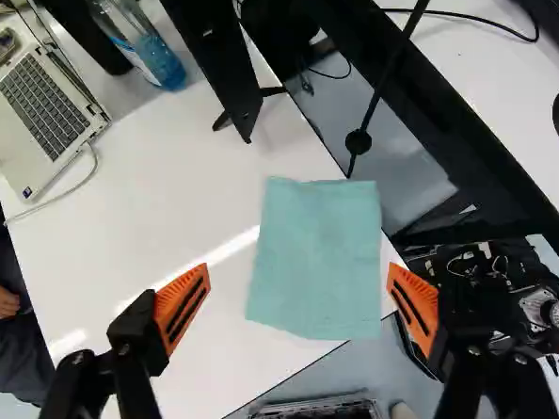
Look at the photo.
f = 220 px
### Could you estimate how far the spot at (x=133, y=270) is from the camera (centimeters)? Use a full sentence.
The distance from the camera to the spot at (x=133, y=270) is 39.3 cm.

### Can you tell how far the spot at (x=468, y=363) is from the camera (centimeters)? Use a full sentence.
The spot at (x=468, y=363) appears at a camera distance of 8.7 cm.

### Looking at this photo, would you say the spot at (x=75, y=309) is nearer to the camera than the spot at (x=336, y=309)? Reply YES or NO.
NO

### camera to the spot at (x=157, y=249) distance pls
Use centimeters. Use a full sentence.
The camera sees the spot at (x=157, y=249) at a depth of 39.5 cm.

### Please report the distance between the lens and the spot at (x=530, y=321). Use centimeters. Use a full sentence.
The spot at (x=530, y=321) appears at a camera distance of 60.0 cm.

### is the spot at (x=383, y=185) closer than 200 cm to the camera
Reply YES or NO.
YES

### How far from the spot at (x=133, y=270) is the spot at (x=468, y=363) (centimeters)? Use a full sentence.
As the crow flies, the spot at (x=468, y=363) to the spot at (x=133, y=270) is 45.1 cm.

